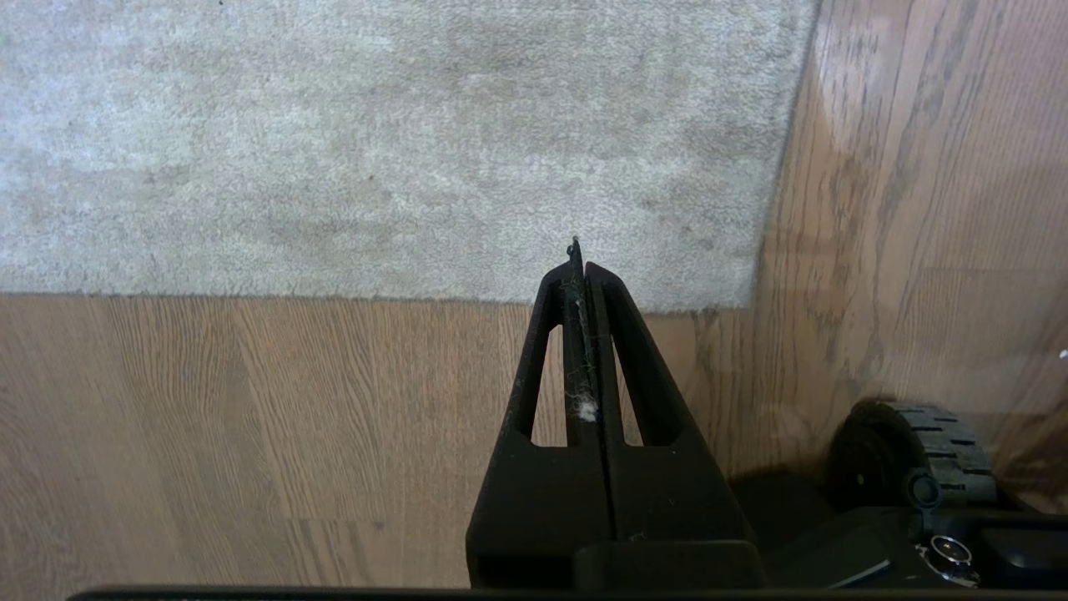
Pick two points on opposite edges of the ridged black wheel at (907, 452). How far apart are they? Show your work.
Actual size ≈ 13.4 cm
Endpoints: (830, 456), (982, 450)
Apparent size = sqrt((982 - 830)^2 + (456 - 450)^2) = 152 px
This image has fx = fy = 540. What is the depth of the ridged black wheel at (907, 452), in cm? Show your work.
Depth = focal length * actual size / apparent size = 540 * 13.4 / 152 = 47.6 cm
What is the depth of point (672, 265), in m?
0.460
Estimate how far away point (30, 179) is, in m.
0.463
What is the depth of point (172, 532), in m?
0.659
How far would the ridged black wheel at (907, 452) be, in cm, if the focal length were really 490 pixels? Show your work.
Depth = focal length * actual size / apparent size = 490 * 13.4 / 152 = 43.2 cm
